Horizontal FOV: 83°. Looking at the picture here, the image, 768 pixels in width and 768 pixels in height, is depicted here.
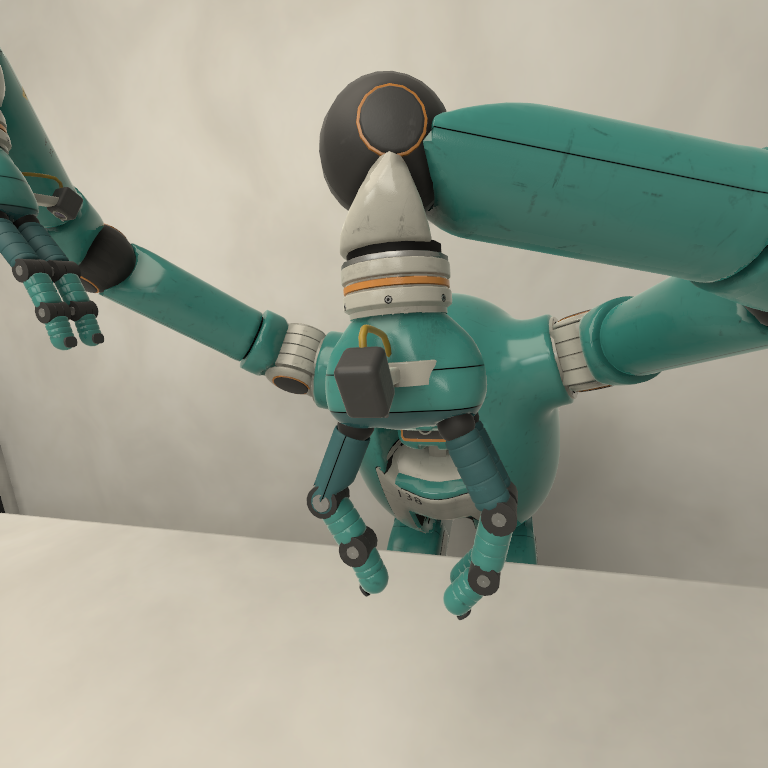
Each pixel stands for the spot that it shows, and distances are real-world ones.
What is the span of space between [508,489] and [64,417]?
192.4 cm

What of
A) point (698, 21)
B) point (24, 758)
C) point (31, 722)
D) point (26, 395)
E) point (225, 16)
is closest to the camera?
point (24, 758)

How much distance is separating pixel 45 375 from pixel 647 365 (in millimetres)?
1957

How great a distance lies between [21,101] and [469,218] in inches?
16.89

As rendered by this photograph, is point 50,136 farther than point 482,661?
Yes

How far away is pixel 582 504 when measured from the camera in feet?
3.70

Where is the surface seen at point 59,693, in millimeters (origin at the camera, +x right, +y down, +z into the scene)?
(-316, 301, 424)

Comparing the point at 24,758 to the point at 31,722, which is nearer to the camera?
the point at 24,758

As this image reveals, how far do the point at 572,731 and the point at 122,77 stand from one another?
5.741 ft

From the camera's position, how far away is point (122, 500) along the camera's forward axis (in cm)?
166.3

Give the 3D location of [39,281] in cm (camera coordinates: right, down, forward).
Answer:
(-25.7, -7.6, 32.5)

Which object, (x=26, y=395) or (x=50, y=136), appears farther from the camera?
(x=26, y=395)

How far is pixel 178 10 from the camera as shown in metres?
1.18

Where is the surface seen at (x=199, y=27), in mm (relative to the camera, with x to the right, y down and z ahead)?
(-495, -957, 1168)

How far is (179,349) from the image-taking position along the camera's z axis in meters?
1.42

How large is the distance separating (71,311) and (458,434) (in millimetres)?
325

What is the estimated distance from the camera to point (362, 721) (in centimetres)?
36.5

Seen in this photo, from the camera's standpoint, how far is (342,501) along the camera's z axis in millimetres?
258

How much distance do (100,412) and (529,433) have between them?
157.3cm

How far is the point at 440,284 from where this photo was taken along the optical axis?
0.22 m

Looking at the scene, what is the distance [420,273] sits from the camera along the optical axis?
0.704 feet

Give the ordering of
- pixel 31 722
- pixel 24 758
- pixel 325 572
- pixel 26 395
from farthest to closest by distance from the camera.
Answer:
pixel 26 395, pixel 325 572, pixel 31 722, pixel 24 758

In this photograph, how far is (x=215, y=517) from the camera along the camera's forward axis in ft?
5.03
